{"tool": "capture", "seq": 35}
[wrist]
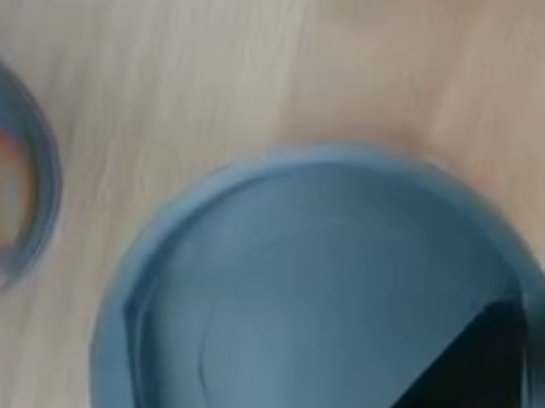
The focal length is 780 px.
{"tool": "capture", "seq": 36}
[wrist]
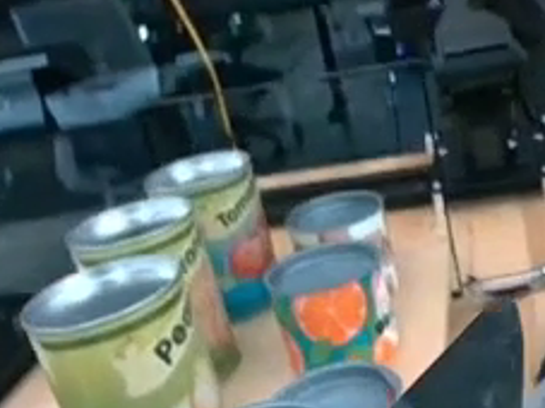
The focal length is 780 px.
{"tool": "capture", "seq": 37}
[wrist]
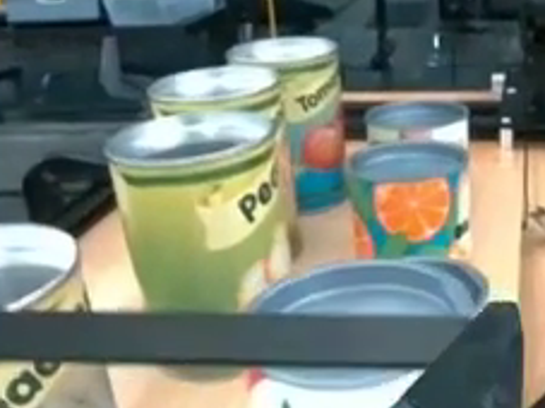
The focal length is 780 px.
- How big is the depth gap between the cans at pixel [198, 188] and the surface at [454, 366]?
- 236 millimetres farther.
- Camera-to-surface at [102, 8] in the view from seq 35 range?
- Looks like 195 millimetres.
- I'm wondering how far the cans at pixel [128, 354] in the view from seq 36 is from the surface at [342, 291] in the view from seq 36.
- Approximately 114 millimetres.
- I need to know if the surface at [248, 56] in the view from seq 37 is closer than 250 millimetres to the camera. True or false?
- False
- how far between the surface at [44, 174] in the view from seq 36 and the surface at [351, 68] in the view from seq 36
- Looks like 1554 millimetres.
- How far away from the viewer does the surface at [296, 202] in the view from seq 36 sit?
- 842 millimetres, roughly.
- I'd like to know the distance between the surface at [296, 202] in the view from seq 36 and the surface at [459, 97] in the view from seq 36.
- Roughly 217 millimetres in a straight line.
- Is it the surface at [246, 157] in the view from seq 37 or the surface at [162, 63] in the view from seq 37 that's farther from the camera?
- The surface at [162, 63] in the view from seq 37, by depth.
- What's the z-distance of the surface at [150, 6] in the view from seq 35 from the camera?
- Its depth is about 193 millimetres.
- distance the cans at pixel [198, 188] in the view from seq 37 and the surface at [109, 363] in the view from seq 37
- Somewhere around 195 millimetres.
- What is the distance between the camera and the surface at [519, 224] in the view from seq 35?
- Around 182 millimetres.
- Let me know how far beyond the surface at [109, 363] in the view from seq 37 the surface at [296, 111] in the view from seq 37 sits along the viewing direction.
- Depth difference is 352 millimetres.
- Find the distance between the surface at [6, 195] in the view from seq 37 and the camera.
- About 3540 millimetres from the camera.
